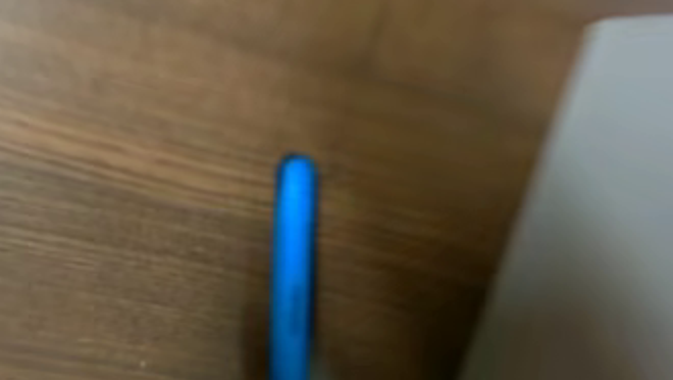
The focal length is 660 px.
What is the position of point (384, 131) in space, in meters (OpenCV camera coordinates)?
(0.014, -0.018, 0.212)

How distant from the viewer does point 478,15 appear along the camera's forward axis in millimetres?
213

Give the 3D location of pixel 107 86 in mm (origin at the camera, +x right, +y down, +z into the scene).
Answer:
(-66, -30, 184)

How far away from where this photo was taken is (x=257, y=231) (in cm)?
20.6

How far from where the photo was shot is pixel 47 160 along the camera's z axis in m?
0.183

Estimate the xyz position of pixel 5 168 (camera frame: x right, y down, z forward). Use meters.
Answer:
(-0.096, -0.006, 0.179)

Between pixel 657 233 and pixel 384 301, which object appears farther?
pixel 384 301

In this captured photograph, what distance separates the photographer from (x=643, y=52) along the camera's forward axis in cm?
19.3

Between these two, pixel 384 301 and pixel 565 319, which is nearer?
pixel 565 319

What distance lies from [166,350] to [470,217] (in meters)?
0.107

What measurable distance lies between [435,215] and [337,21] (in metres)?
0.070

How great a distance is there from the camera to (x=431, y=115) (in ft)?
0.706

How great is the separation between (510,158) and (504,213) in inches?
0.72

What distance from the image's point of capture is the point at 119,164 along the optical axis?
189 mm

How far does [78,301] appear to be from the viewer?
0.636ft

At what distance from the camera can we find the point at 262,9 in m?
0.192

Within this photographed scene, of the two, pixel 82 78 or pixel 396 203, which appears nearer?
pixel 82 78

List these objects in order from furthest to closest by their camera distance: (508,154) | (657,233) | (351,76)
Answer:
(508,154) → (351,76) → (657,233)

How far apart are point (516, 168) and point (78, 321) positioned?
14.9 cm

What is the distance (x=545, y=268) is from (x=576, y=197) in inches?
0.89

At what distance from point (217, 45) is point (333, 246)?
7.3cm

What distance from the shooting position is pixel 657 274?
171 mm

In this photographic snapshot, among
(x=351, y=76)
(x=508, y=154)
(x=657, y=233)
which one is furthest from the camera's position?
(x=508, y=154)
